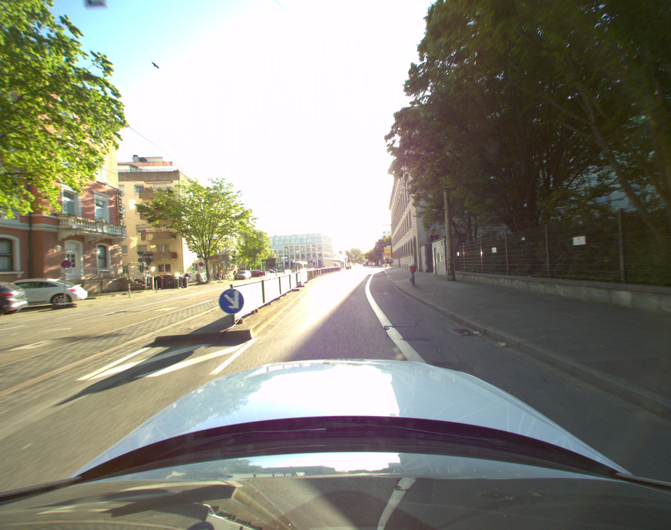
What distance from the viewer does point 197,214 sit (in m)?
31.2

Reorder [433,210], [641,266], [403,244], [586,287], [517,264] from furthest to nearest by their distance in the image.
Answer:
1. [403,244]
2. [433,210]
3. [517,264]
4. [586,287]
5. [641,266]

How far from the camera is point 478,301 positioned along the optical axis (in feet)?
26.6

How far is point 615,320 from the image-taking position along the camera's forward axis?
4.92m

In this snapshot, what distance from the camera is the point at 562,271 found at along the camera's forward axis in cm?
875

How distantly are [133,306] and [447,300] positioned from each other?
44.8ft

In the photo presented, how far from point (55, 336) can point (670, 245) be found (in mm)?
15123

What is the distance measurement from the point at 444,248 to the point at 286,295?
13495 mm

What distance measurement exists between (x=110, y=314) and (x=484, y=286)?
15.4 m

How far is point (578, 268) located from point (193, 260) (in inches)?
1659

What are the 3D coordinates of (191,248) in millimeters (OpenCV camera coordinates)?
(-19103, -1965, 32296)

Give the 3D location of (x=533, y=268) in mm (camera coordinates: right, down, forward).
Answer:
(7906, 215, 10262)

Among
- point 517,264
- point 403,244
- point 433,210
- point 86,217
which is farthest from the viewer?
point 403,244

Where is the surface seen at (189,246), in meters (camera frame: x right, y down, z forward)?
(-19.39, -2.21, 32.40)

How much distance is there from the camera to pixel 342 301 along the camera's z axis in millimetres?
10411

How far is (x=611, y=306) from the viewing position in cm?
597

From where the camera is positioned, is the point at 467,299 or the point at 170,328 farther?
the point at 467,299

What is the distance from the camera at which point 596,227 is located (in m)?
8.63

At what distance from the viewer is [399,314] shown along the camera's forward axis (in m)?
7.49

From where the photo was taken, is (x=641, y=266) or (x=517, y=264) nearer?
(x=641, y=266)

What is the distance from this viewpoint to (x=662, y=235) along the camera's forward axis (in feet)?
19.0

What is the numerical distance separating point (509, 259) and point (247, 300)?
11.4 meters

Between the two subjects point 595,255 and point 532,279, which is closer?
point 595,255
